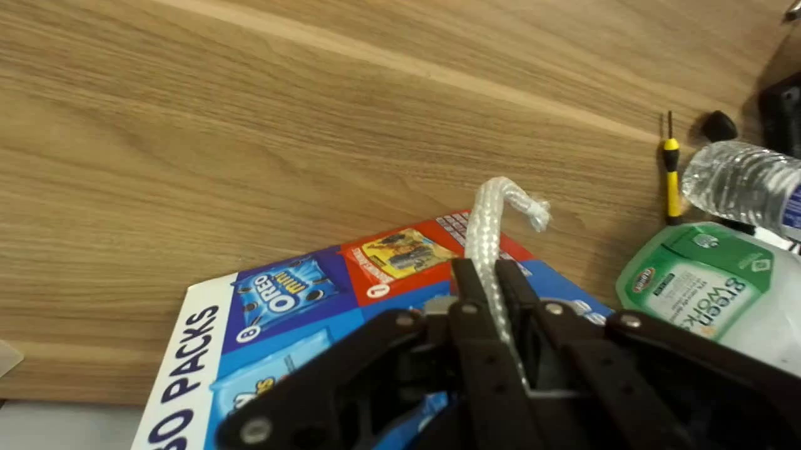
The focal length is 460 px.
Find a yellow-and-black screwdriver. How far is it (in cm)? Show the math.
Position in the image: (671, 144)
Endpoints: (670, 110), (673, 224)
Size in the image = √((673 − 670)² + (224 − 110)²) = 114 px
Physical size ≈ 10.5 cm
Depth = focal length × physical size ÷ size in the image = 460 × 10.5 ÷ 114 = 42.4 cm
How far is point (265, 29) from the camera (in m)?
0.307
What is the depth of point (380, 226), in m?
0.378
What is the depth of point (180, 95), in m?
0.310
